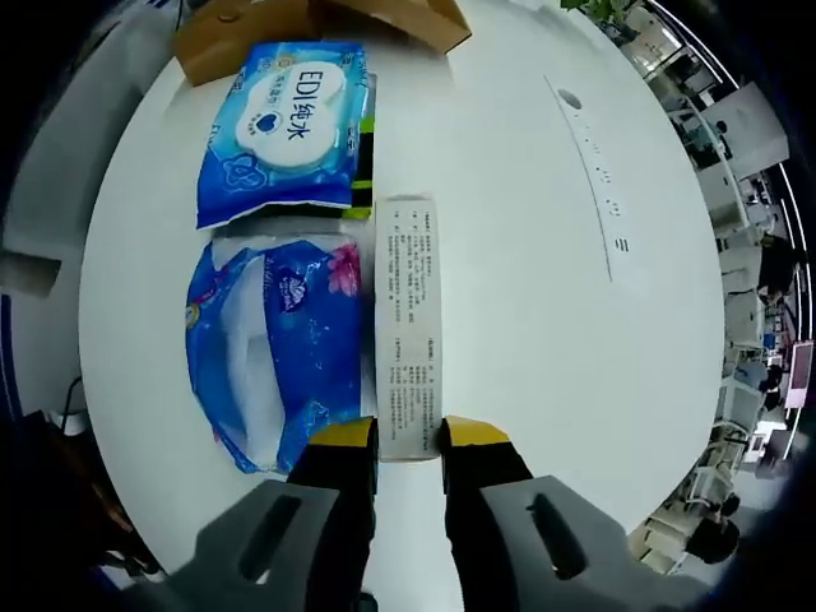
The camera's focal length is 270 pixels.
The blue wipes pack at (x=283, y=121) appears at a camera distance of 13 cm.
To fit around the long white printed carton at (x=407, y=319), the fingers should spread 3 cm.
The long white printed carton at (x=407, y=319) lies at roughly 11 cm from the camera.
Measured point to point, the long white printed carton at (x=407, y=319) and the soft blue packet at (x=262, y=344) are 7 cm apart.
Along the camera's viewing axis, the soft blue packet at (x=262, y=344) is 10 cm out.
